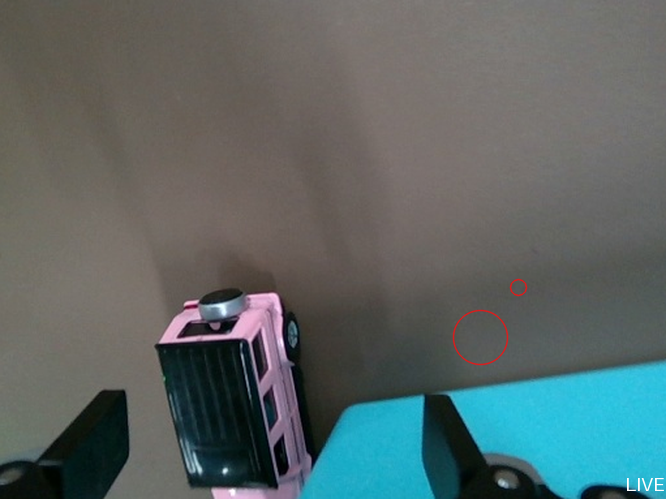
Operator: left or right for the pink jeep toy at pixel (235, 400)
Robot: Left
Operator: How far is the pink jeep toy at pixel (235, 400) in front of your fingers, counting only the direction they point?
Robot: 2.8 centimetres
